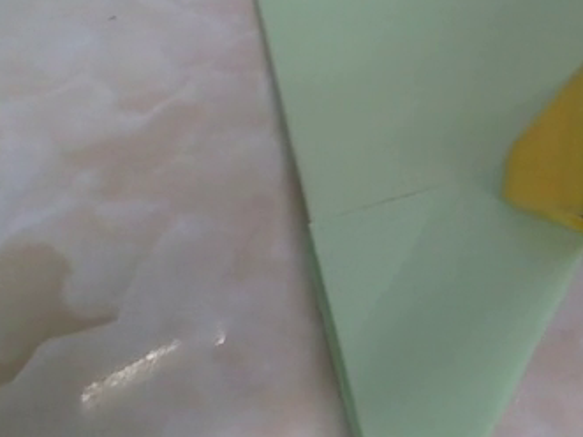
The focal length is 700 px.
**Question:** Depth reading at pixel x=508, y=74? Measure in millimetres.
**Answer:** 218 mm

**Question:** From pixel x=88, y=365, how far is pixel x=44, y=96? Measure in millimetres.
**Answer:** 67 mm

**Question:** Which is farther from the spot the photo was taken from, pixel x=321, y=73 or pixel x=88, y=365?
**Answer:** pixel x=321, y=73

